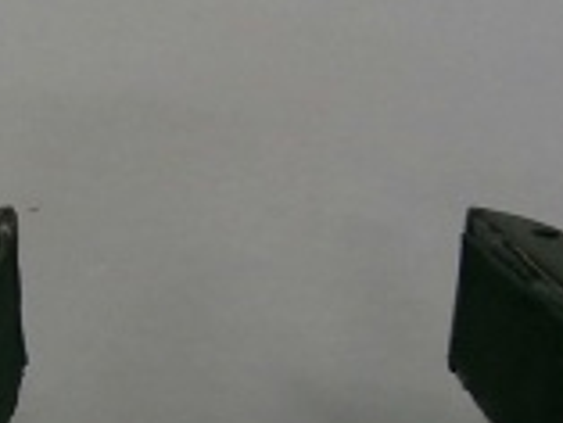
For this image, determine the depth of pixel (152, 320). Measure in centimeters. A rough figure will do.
Approx. 13 centimeters

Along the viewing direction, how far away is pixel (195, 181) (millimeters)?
Approx. 150 millimeters

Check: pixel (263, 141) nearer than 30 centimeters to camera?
Yes

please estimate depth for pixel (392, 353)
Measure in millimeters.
Approx. 136 millimeters

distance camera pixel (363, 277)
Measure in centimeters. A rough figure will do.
Approx. 14 centimeters

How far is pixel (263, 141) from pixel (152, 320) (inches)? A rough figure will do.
Approx. 2 inches

